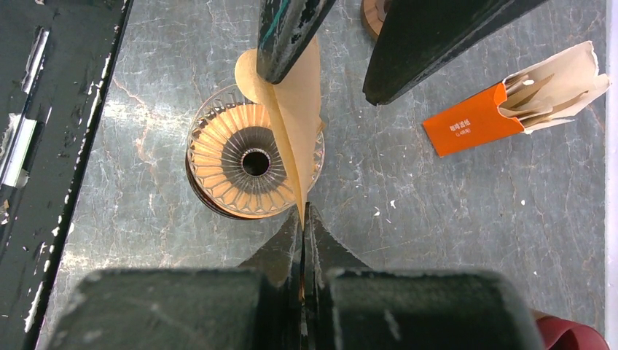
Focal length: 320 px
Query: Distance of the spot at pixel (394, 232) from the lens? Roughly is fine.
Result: About 40 centimetres from the camera.
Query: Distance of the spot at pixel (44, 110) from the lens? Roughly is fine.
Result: About 32 centimetres from the camera.
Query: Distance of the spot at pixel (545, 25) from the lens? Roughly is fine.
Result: About 50 centimetres from the camera.
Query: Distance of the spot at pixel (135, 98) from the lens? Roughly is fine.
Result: About 35 centimetres from the camera.
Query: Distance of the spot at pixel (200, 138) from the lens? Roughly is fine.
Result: About 26 centimetres from the camera.
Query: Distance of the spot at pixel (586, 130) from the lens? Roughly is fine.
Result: About 49 centimetres from the camera.
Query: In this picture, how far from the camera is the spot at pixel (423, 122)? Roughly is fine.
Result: I'd say 42 centimetres.
